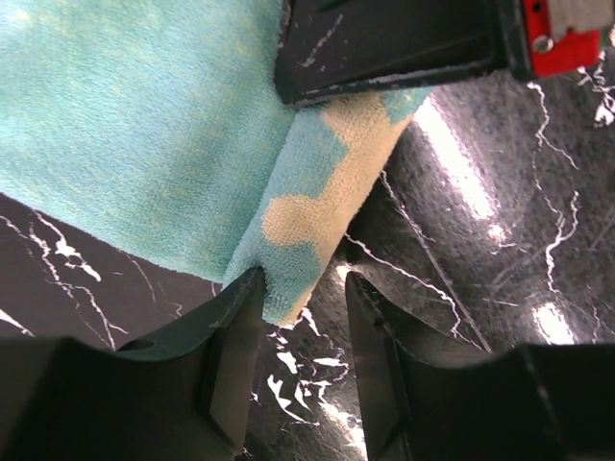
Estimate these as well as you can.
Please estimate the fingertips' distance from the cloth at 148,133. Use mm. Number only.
80
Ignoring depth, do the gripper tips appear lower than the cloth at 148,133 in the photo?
yes
